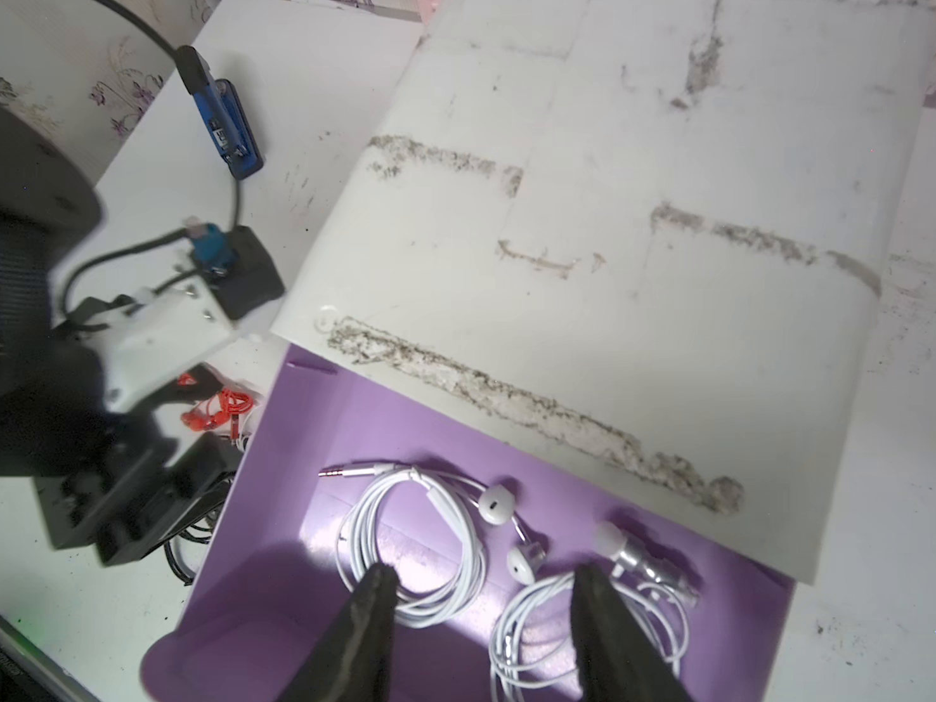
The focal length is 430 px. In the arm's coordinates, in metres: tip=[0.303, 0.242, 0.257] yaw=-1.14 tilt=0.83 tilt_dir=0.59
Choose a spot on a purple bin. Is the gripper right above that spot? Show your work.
Purple bin: pixel (270, 594)
Spot straight below the gripper: (514, 549)
Error right in the picture: about -0.115 m
Error up in the picture: about -0.020 m
Picture right, in the arm's axes = (cos(yaw), sin(yaw)) = (cos(-1.14), sin(-1.14)) = (0.418, -0.909)
Picture up, in the arm's axes = (-sin(yaw), cos(yaw)) = (0.909, 0.418)
Move = error right * picture right + error up * picture up = -0.115 * (0.418, -0.909) + (-0.020) * (0.909, 0.418) = (-0.066, 0.096) m
New position = tip + move = (0.303, 0.242) + (-0.066, 0.096) = (0.237, 0.338) m
Length of the move = sqrt((-0.066)^2 + 0.096^2) = 0.116 m
Lined up (within 0.02 m)? 0.116 >= 0.02, so no
